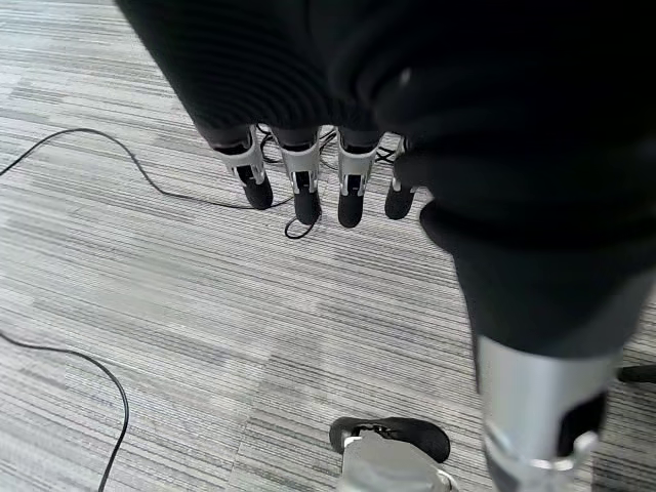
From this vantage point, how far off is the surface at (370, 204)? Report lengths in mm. 657 mm.
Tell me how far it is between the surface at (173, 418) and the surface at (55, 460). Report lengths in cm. 21.4 cm.
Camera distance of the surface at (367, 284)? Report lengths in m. 0.597 m.
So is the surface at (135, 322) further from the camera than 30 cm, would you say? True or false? True.
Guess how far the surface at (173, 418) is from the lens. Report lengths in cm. 53.9 cm.
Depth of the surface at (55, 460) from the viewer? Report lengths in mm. 535 mm.
